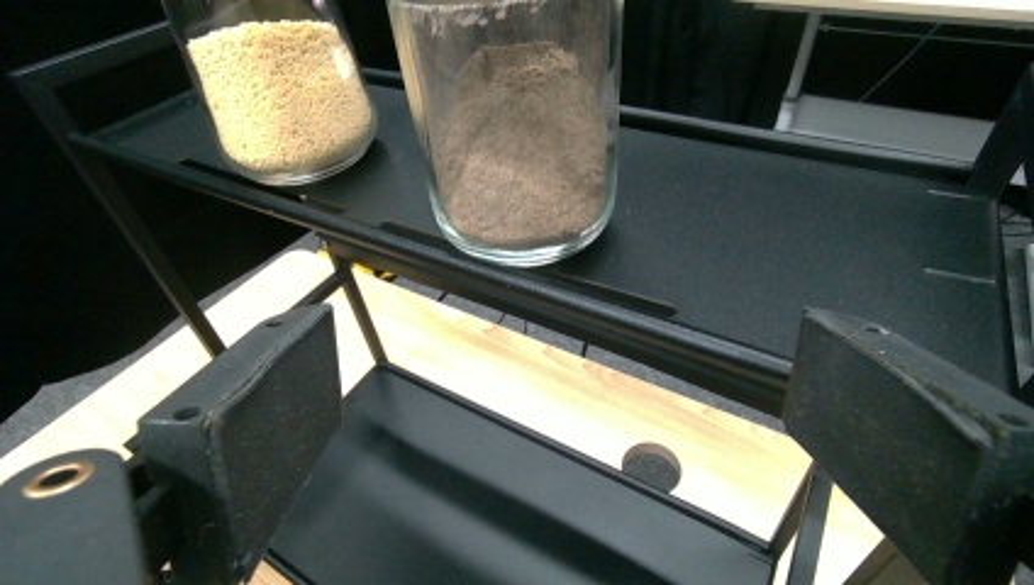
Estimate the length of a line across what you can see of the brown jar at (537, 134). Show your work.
Physical span ≈ 5.4 cm
Edge pixels: (418, 134), (615, 134)
Span in the image = 615 - 418 = 197 px
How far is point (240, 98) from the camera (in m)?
0.189
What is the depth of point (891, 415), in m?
0.072
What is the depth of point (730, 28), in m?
2.091
